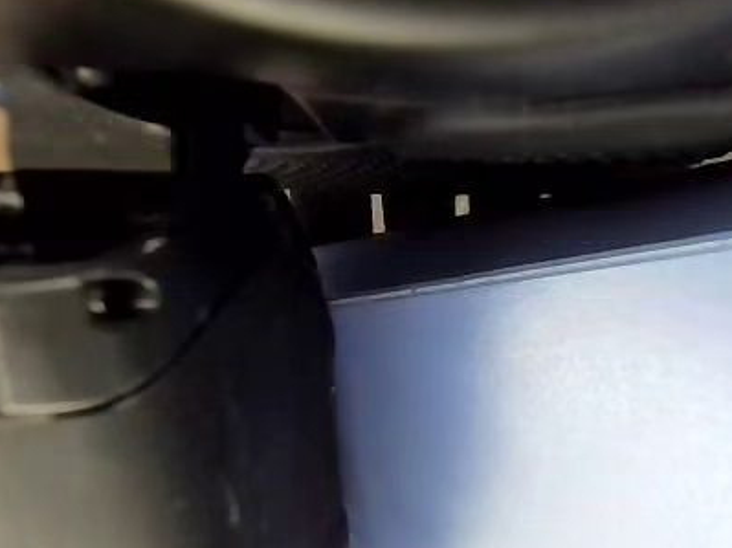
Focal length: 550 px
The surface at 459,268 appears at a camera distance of 0.06 m.
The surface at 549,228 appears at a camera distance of 0.07 m.
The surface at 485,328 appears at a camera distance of 0.06 m.
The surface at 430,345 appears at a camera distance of 0.06 m.
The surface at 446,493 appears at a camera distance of 0.07 m.
